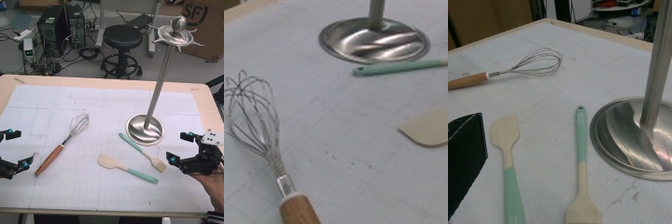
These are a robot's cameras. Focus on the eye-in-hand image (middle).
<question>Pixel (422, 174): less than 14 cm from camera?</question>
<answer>No.</answer>
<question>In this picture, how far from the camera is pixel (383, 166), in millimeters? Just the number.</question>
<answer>295</answer>
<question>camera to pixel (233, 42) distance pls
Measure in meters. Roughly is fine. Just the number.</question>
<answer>0.48</answer>
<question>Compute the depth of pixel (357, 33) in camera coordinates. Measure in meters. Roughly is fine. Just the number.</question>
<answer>0.49</answer>
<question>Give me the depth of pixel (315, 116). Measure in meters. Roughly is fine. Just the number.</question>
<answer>0.35</answer>
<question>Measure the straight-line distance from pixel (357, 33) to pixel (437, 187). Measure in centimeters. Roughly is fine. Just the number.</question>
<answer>28</answer>
